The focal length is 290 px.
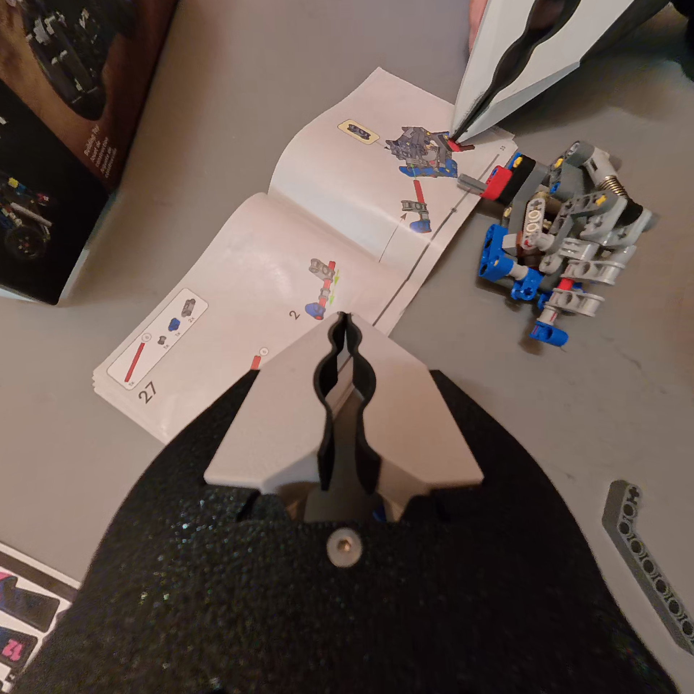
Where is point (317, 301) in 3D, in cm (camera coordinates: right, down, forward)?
(-1.5, -2.4, 15.3)

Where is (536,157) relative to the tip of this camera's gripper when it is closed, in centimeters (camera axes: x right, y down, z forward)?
(12.2, -10.7, 3.5)

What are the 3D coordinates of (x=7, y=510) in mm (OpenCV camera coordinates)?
(-146, 70, 125)

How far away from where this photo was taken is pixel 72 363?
142 mm

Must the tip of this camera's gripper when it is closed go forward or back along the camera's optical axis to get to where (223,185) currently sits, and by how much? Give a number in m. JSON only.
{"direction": "forward", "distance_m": 0.019}

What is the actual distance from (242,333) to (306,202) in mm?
83

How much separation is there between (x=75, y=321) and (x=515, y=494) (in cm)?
19.8

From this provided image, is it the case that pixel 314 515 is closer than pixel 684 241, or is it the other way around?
pixel 314 515

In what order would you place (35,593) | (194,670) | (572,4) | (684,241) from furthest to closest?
(684,241)
(572,4)
(35,593)
(194,670)

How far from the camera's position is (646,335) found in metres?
0.159

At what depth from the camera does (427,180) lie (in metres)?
0.162

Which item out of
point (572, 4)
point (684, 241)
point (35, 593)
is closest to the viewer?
point (35, 593)

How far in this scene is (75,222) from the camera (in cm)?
14.6

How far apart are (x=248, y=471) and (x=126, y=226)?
6.63 inches

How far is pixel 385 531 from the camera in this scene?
5.2 cm

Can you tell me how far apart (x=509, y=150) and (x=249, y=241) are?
0.174 meters

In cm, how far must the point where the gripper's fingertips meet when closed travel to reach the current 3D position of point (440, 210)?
7.7

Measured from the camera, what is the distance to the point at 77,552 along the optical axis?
0.401 ft

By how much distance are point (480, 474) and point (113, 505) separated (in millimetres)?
151

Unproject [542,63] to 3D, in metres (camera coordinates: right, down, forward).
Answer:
(0.104, -0.150, 0.154)

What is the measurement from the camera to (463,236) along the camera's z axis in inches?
6.72

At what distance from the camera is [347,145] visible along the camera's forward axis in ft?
0.532

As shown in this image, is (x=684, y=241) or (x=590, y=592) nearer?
(x=590, y=592)

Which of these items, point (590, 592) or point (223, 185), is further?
point (223, 185)

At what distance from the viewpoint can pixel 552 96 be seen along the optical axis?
201mm

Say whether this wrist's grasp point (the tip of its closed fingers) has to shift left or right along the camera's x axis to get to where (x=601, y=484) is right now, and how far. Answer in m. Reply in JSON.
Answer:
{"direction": "right", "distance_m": 0.121}

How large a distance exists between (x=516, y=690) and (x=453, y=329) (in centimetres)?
13.5
